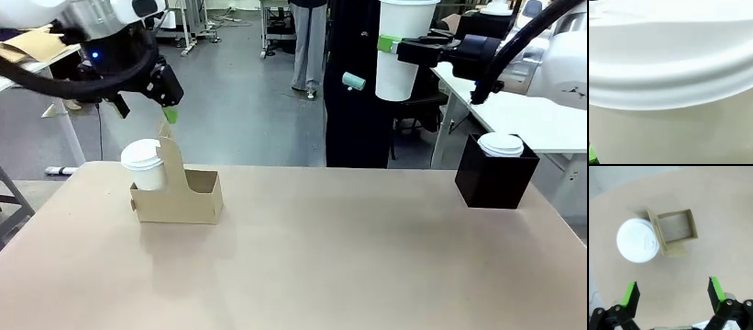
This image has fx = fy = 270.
As for the surface at (677, 117) and the surface at (742, 163), the farther away is the surface at (742, 163).
The cup located at (669, 94) has a depth from the camera of 0.065 meters.
The distance from the camera to the surface at (688, 124) is 0.073 meters.
The surface at (643, 113) and the cup located at (669, 94) sit about 0.011 meters from each other.
From where the picture was taken, the surface at (631, 95) is about 0.066 meters away.
The range from the camera to the surface at (690, 94) is 0.065 meters.
